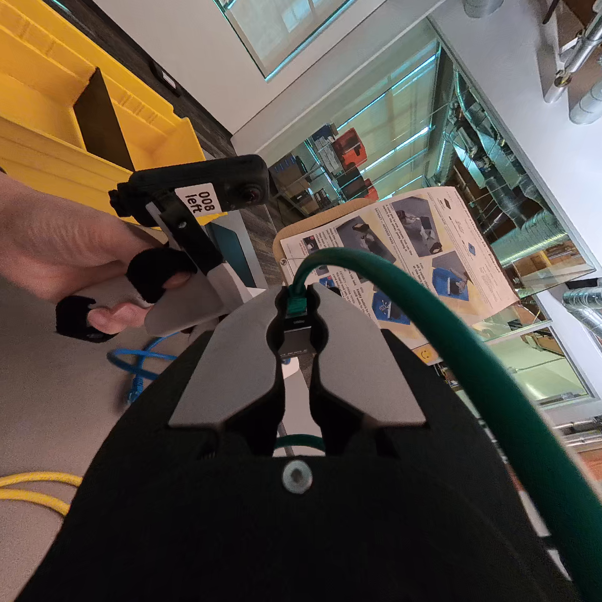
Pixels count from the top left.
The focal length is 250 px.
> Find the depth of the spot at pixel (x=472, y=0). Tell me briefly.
2.24 m or so.
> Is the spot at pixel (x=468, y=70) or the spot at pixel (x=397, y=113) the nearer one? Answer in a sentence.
The spot at pixel (x=468, y=70) is closer to the camera.
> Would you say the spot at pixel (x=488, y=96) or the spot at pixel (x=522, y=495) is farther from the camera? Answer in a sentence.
The spot at pixel (x=522, y=495) is the more distant one.
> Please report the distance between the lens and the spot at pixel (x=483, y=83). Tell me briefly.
Somewhere near 2.30 m.
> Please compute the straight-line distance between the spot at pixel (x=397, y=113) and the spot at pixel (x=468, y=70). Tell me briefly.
Best guess: 2.04 m.
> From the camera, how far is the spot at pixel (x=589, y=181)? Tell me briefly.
Roughly 2.02 m from the viewpoint.
